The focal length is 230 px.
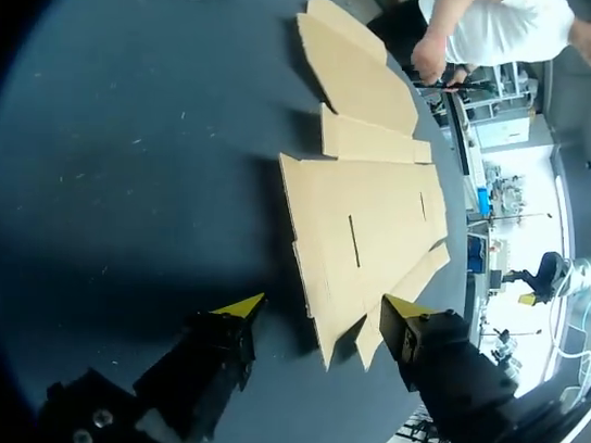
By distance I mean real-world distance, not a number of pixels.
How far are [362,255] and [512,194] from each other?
494.3cm

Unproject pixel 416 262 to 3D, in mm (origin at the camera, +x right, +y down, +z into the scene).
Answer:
(164, 57, 279)

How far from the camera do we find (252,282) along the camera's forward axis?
124 millimetres

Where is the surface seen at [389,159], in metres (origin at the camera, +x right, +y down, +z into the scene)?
(0.109, -0.074, 0.246)

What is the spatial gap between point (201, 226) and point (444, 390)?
12.0 cm

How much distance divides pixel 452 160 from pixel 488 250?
145.09 inches

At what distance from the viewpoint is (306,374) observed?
140 millimetres

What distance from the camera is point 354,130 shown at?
0.198 m

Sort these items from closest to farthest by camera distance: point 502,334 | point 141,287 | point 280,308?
point 141,287
point 280,308
point 502,334

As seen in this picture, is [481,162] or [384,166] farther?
[481,162]

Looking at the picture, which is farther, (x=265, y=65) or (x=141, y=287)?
(x=265, y=65)

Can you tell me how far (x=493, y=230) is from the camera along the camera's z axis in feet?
10.150

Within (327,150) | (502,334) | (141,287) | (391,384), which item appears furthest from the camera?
(502,334)

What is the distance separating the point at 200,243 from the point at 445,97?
5.850 feet

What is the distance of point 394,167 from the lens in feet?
0.840

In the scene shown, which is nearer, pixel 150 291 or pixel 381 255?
pixel 150 291

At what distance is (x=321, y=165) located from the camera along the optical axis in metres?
0.167

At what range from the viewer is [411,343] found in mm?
68

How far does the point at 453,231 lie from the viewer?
48.1cm

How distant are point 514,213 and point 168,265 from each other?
4.997 metres

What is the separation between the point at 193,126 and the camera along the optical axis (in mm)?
107

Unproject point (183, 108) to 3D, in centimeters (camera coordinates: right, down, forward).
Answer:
(-6.3, -6.0, 10.2)

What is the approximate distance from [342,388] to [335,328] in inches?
2.75
